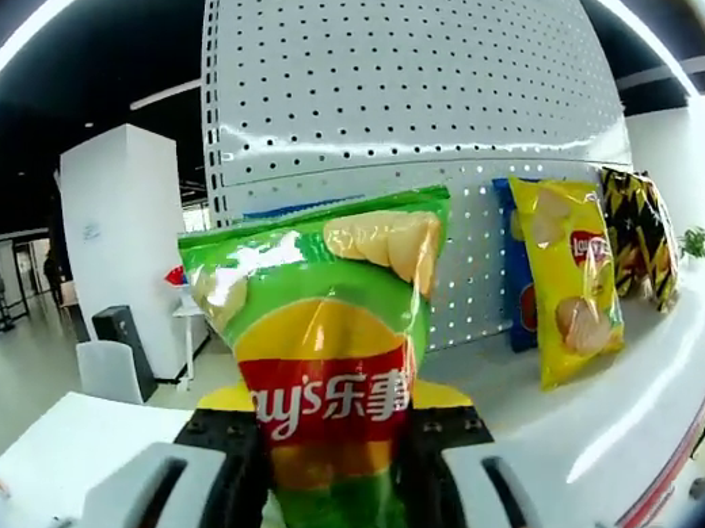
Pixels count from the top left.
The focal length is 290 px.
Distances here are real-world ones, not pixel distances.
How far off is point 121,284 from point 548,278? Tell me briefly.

Roughly 284.6cm.

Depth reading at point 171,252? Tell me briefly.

Around 254.8cm.

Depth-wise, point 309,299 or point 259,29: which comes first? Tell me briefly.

Looks like point 309,299.

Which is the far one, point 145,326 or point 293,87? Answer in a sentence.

I think point 145,326.

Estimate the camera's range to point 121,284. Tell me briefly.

195.0cm or so.

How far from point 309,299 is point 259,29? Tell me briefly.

Estimated: 32.9cm.

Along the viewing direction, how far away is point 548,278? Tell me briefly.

Looks like 21.4cm.

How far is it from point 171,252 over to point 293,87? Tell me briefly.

Just about 293.2cm.

